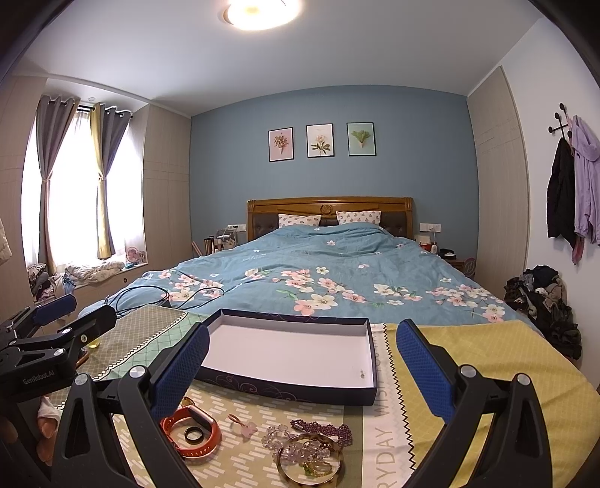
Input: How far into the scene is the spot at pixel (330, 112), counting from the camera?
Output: Roughly 2.19 m
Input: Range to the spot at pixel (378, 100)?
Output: Roughly 2.03 m
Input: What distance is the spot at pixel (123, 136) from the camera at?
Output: Roughly 1.84 m
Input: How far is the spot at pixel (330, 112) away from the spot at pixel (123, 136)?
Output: Roughly 2.49 m
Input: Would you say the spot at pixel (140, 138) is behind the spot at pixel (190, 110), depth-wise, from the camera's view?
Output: No
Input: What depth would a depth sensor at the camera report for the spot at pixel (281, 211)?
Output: Roughly 2.45 m
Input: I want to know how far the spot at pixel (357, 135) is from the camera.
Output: Roughly 2.18 m
